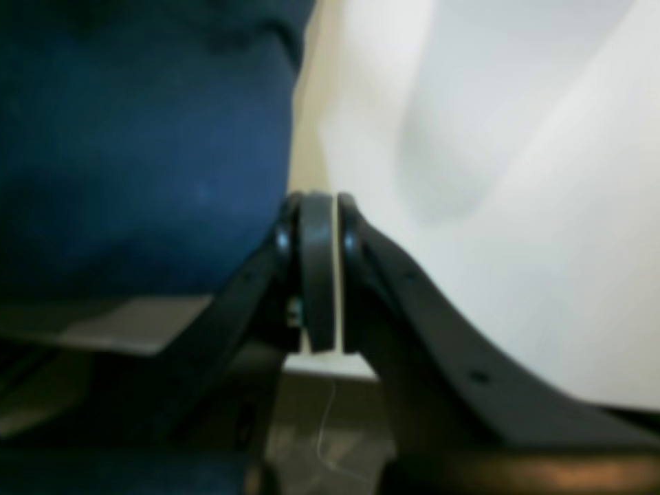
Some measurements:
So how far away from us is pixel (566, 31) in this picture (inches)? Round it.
~9 inches
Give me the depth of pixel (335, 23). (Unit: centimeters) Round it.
~18 centimeters
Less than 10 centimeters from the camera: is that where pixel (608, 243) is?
no
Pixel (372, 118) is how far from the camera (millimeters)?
~198 millimeters
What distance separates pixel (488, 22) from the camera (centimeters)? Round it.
~20 centimeters
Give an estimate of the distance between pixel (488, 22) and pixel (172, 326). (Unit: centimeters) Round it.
~23 centimeters
